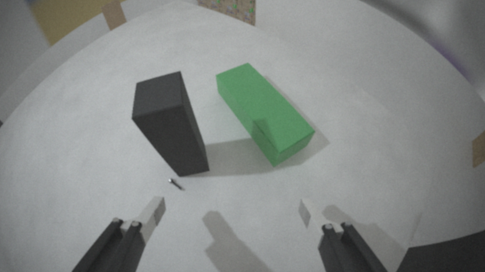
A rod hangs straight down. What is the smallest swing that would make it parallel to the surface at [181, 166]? 0 degrees
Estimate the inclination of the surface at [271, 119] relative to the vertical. 90 degrees
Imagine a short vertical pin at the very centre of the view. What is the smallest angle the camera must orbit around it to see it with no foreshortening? 59 degrees
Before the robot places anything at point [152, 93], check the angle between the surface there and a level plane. 0 degrees
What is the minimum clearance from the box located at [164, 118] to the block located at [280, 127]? 5.0 cm
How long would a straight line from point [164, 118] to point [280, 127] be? 11.3 cm
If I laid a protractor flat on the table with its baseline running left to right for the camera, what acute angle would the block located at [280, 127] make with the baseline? 59 degrees
